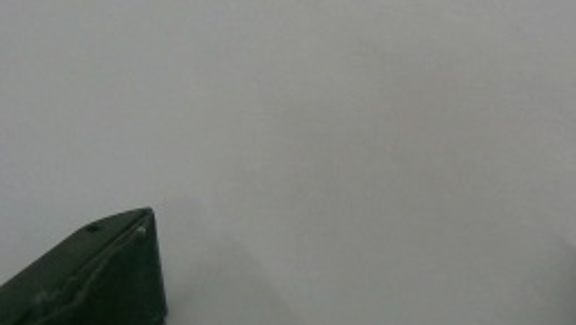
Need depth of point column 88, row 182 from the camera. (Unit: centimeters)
12.2 centimeters.
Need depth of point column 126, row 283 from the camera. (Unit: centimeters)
8.0 centimeters.
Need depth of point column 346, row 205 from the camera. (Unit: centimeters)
11.5 centimeters.
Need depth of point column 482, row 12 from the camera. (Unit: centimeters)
13.8 centimeters.
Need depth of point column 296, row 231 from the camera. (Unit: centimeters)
11.3 centimeters.
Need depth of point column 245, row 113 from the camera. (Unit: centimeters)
13.0 centimeters.
